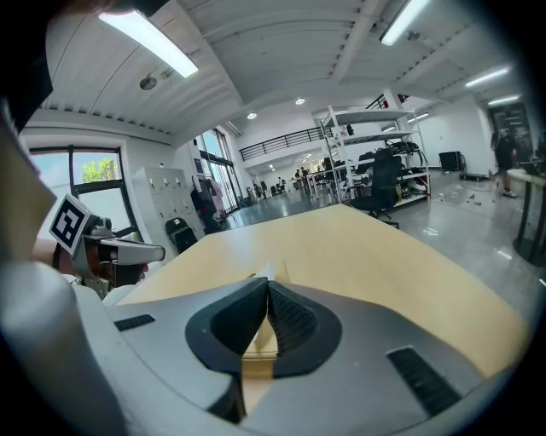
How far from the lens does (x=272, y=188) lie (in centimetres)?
465.0

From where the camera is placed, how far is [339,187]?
7.520 ft

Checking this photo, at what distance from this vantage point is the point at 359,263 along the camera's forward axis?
26.3 cm

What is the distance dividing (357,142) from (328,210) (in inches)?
85.58

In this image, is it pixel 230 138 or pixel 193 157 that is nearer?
pixel 193 157

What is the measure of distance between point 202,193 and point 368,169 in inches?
137.37

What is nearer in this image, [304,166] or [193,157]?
[193,157]

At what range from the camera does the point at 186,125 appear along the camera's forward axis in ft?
6.90

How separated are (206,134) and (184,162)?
217.8 centimetres

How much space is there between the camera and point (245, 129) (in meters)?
4.40

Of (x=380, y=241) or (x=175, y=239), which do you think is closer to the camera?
(x=380, y=241)

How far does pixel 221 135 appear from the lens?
4370 mm

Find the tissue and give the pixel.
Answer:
(273,272)

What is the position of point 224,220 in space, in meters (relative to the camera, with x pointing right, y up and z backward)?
(-1.348, -0.058, -3.639)

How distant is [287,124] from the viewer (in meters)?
4.25

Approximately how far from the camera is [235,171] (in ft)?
15.04

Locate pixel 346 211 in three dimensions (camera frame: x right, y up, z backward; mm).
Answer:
(396, 34, -614)

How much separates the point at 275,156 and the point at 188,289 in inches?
193.25
